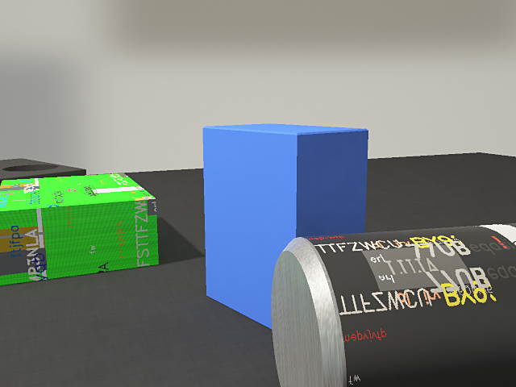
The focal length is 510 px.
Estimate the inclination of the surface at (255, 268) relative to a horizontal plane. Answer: 90 deg
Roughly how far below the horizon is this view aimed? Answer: 11 deg
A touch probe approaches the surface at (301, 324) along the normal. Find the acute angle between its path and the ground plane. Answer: 0 deg
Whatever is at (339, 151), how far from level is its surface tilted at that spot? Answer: 90 deg
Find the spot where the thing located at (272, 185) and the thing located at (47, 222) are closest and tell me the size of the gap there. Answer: 0.066 meters
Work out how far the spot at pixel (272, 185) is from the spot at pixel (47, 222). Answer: 0.155 meters
